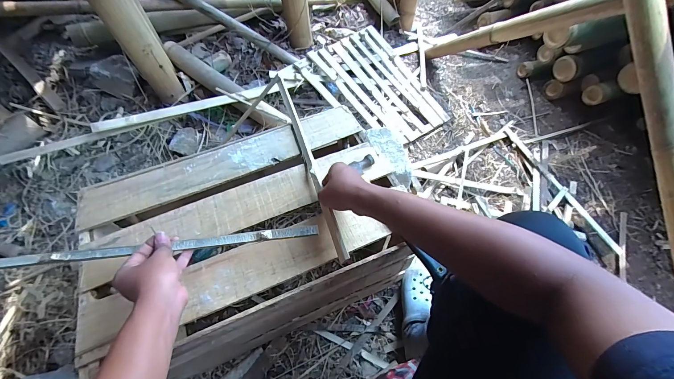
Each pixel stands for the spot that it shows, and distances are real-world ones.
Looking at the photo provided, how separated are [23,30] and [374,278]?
1596 millimetres

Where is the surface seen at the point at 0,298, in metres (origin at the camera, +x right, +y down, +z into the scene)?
(-0.858, 0.279, 0.745)

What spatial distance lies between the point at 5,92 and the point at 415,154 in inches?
56.92

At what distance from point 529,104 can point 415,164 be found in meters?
0.601

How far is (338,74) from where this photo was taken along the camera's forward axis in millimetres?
1088

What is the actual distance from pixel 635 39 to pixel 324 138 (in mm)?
600

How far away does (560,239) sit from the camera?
0.380 metres

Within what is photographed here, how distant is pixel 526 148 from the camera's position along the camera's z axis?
3.422 ft

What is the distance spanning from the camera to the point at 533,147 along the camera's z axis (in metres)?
1.055

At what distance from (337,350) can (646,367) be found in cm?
66.8

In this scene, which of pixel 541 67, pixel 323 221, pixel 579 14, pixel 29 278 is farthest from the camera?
pixel 541 67

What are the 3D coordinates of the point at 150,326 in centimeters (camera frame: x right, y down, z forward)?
(-21.8, 16.0, 34.0)

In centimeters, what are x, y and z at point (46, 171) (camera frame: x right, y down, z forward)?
(-92.2, -5.6, 92.8)

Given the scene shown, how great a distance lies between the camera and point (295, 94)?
1149 millimetres

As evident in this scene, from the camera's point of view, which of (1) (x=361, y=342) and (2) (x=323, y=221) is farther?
(1) (x=361, y=342)

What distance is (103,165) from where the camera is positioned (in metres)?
0.949

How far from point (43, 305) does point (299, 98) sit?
0.967m

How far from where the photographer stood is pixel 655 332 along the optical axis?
0.679ft

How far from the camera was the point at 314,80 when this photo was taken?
1.064 meters

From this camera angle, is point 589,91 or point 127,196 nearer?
point 127,196

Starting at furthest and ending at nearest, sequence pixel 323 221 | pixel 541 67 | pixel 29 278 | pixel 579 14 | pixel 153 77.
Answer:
pixel 541 67 > pixel 153 77 > pixel 29 278 > pixel 579 14 > pixel 323 221

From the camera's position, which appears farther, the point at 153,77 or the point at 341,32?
the point at 341,32

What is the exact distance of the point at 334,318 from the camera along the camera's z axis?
2.569 ft
